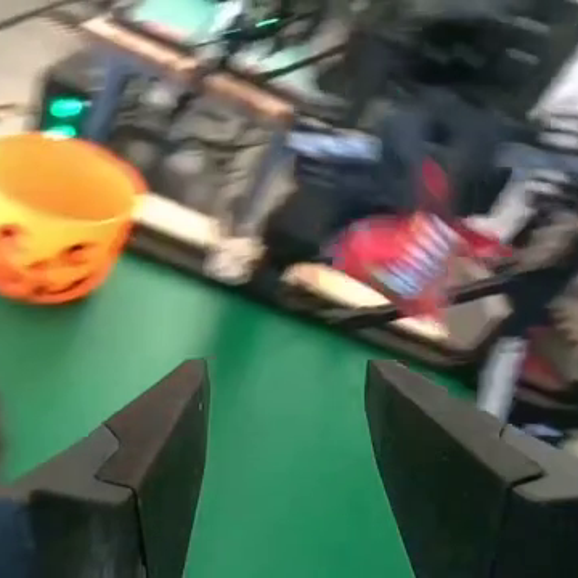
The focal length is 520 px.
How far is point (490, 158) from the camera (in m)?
0.288
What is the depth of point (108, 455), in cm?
6.5
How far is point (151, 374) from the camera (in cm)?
57.6
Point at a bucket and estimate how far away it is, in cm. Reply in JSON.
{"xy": [55, 187], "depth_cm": 62.3}
